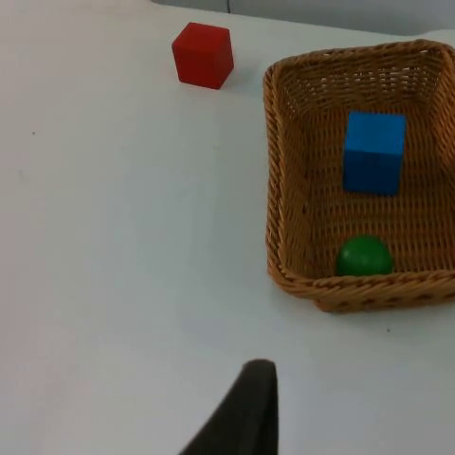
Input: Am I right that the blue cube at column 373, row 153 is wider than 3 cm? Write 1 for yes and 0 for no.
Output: 1
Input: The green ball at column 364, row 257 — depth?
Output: It's roughly 0.434 m from the lens.
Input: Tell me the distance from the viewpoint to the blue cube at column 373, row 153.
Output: Roughly 0.485 m.
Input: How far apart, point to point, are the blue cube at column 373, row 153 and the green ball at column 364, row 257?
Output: Roughly 0.102 m.
